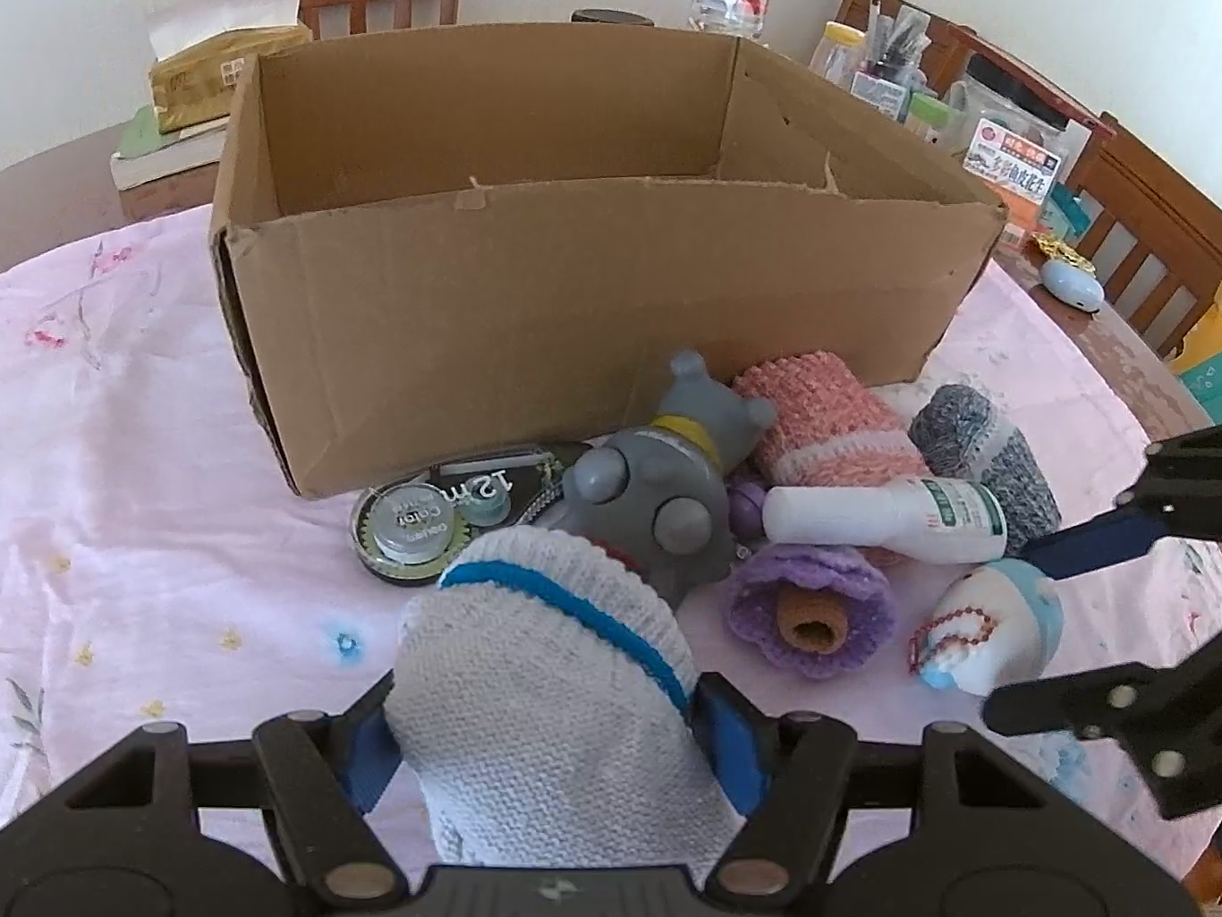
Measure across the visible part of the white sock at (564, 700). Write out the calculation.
Real span ≈ 6.6 cm
Edges: (392, 689), (743, 712)
Span in pixels = √((743 − 392)² + (712 − 689)²) = 352 px
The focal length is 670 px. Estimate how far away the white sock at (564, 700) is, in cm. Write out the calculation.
Depth = focal length × real span / span in pixels = 670 × 6.6 / 352 = 12.6 cm
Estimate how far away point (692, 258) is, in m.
0.182
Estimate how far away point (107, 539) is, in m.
0.198
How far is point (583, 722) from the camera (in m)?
0.117
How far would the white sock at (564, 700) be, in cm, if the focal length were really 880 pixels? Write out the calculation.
Depth = focal length × real span / span in pixels = 880 × 6.6 / 352 = 16.5 cm
